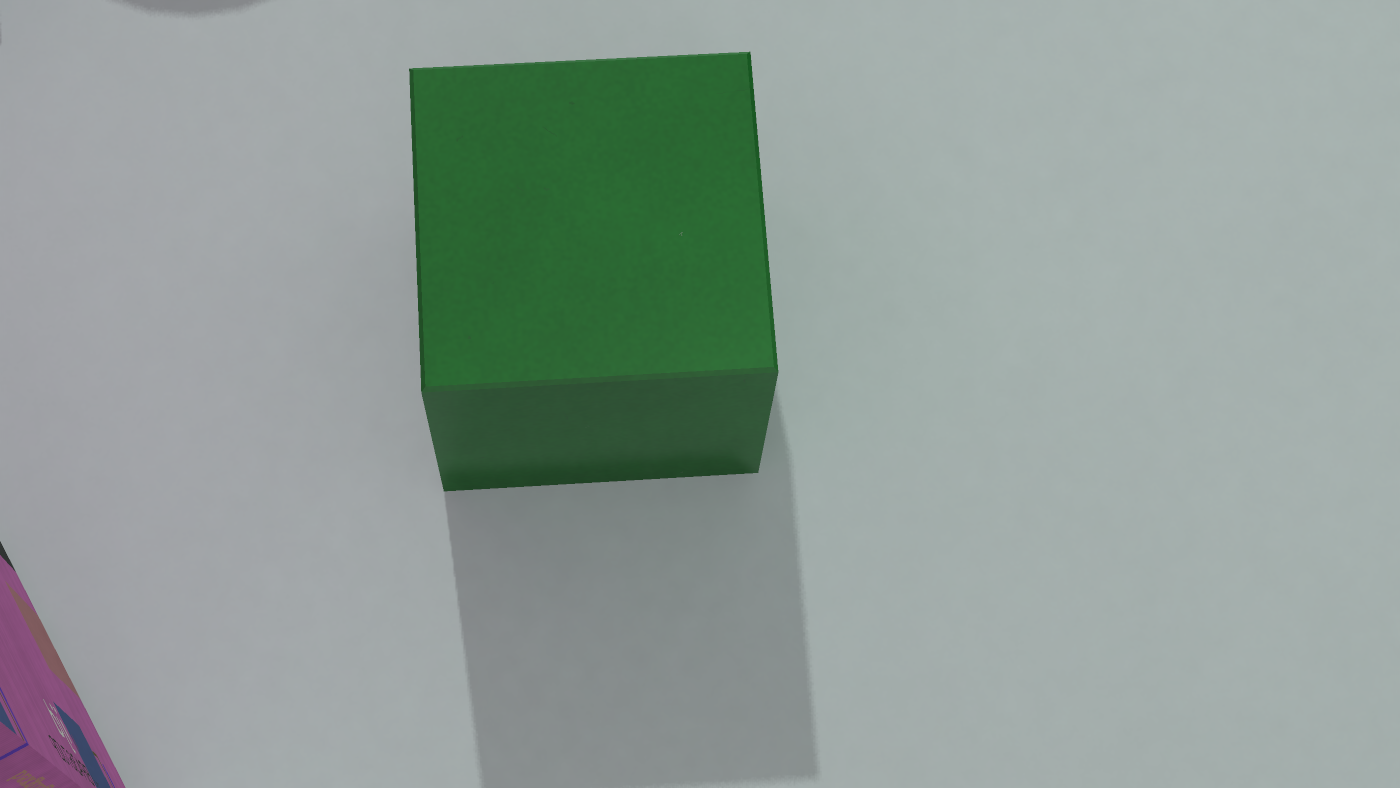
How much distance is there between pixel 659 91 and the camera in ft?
0.956

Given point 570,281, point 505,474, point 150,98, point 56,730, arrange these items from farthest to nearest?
point 150,98, point 505,474, point 570,281, point 56,730

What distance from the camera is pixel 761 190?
0.288 m

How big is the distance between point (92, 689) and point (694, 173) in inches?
3.98

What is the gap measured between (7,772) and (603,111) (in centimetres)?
10.4

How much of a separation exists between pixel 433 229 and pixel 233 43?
69 mm

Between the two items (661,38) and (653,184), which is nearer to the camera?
(653,184)

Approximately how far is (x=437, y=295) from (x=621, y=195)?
2.5cm

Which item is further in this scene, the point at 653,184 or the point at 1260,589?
the point at 1260,589

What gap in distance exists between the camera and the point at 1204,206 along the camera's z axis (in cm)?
33.4

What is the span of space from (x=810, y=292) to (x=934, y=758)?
65 mm

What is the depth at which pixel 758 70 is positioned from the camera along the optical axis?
0.338 metres

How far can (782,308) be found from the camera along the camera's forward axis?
327 mm

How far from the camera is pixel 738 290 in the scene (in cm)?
28.4

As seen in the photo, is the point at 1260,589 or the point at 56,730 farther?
the point at 1260,589

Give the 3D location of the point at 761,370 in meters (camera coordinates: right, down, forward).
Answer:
(0.007, -0.003, 0.281)

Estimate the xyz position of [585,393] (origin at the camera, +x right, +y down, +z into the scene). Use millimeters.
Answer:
(-13, 0, 283)

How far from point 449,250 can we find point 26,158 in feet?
0.260

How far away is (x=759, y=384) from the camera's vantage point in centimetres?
28.5

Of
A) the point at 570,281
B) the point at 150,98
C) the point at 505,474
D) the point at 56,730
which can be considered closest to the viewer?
the point at 56,730

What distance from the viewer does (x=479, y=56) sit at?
0.338 meters

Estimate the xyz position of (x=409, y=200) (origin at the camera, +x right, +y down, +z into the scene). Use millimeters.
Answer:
(-39, -26, 330)

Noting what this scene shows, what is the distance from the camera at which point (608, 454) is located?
307 millimetres
